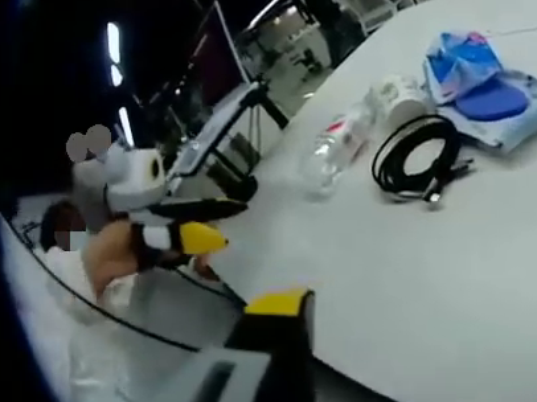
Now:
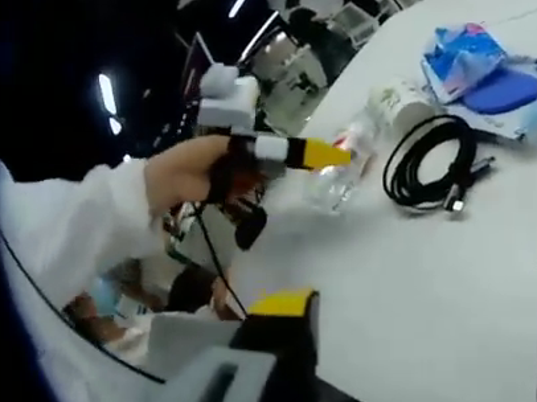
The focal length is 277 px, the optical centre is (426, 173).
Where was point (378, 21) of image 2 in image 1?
[396, 8]
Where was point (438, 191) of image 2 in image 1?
[420, 182]
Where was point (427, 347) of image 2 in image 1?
[391, 319]
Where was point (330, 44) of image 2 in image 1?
[339, 25]
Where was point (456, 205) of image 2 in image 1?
[434, 197]
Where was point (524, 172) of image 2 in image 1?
[500, 176]
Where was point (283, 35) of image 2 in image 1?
[294, 9]
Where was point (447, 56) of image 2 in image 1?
[447, 60]
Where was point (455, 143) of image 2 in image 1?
[441, 142]
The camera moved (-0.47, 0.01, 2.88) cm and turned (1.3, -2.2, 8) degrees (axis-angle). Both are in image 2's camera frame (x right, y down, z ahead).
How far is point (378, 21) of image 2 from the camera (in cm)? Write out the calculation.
In image 1: (396, 8)
Lens distortion: too large to triangulate
Depth ≈ 271.2 cm
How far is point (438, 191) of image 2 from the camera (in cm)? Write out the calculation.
In image 1: (420, 182)
Lens distortion: small
Corrected for the turn = (420, 182) rotated by (-1.3, 2.2, -8) degrees = (432, 188)
Shift in x = 432 − 438 = -6 px, too small to triangulate
Depth ≈ 25.2 cm
